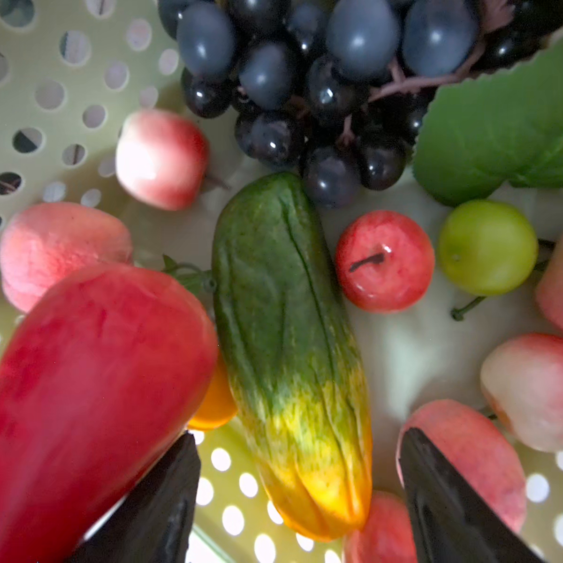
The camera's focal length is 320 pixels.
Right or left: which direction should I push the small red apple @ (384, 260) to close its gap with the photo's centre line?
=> Left
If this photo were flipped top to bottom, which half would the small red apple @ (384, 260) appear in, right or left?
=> Right
